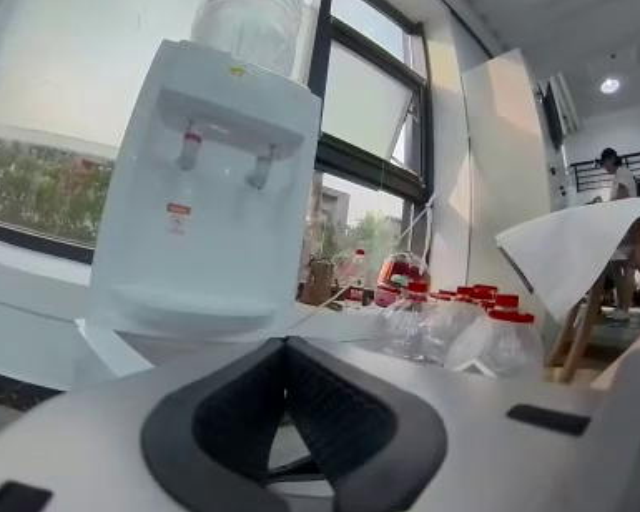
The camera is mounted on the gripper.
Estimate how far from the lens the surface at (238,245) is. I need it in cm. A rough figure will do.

Its depth is about 37 cm.

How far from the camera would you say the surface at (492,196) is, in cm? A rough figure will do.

119 cm or so.

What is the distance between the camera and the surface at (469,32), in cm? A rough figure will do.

Estimated at 156 cm.

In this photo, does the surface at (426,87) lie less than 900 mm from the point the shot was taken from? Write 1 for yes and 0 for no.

0

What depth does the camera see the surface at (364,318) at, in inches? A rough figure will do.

34 in, roughly.

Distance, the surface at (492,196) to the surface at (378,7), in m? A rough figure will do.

About 1.62 m apart.

